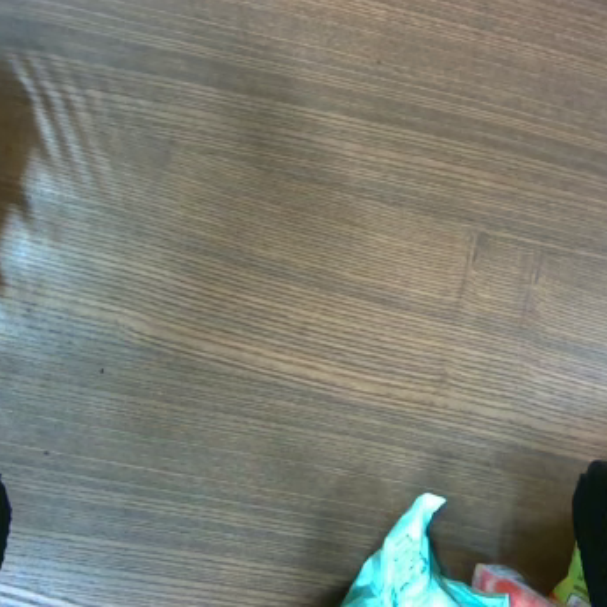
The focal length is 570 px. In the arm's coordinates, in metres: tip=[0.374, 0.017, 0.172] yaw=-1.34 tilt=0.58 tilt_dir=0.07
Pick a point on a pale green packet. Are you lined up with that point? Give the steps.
Pale green packet: at (400, 579)
Where the gripper would land: (251, 406)
Offset right in the image ≈ 0.066 m
Offset up in the image ≈ -0.073 m
Image right, in the arm's axes = (cos(yaw), sin(yaw)) = (cos(-1.34), sin(-1.34)) = (0.229, -0.973)
Image up, in the arm's axes = (-sin(yaw), cos(yaw)) = (0.973, 0.229)
Move = offset right * image right + offset up * image up = 0.066 * (0.229, -0.973) + (-0.073) * (0.973, 0.229) = (-0.056, -0.081) m
Target = tip + move = (0.374, 0.017) + (-0.056, -0.081) = (0.318, -0.064) m
Length of the move = sqrt((-0.056)^2 + (-0.081)^2) = 0.098 m
Lined up (within 0.02 m)? 0.098 >= 0.02, so no
